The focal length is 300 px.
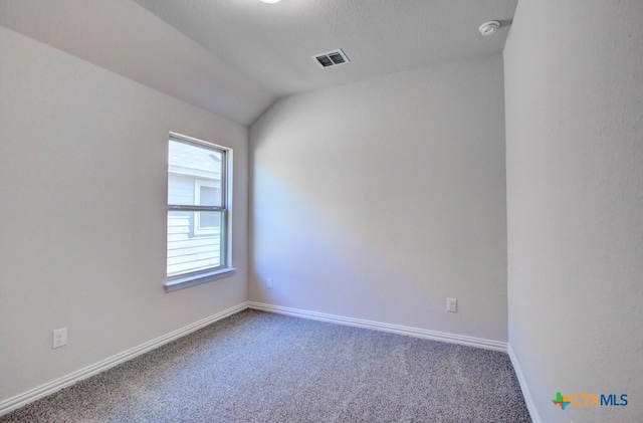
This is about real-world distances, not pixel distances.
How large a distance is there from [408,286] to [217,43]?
2.66 metres

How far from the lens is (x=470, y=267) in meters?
2.61

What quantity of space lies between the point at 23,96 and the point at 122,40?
704 mm

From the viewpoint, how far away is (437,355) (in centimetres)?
246

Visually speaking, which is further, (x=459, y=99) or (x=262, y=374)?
(x=459, y=99)

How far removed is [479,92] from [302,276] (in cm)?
244

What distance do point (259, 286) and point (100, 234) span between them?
1.80 meters

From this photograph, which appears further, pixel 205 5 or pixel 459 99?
pixel 459 99

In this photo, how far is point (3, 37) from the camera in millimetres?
1735

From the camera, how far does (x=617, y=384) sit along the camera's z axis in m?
0.83

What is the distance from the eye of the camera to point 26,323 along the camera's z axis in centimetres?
185

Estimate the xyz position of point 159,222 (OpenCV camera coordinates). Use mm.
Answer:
(-1410, 96, 2639)

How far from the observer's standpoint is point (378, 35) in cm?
231

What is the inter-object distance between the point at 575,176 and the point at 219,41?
2.47 m

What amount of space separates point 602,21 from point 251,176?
10.6 feet

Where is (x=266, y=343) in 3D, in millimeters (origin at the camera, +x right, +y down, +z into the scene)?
(-483, 1160, 2676)

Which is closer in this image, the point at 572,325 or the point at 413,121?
the point at 572,325

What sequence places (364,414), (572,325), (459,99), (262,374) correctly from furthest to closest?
1. (459,99)
2. (262,374)
3. (364,414)
4. (572,325)

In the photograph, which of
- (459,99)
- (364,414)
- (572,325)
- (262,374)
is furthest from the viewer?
(459,99)

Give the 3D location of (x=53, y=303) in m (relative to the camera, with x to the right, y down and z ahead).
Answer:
(-1.74, 0.60, 1.97)

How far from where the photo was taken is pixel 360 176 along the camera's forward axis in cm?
307

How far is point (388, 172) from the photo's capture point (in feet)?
9.64

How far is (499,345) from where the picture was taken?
251 cm
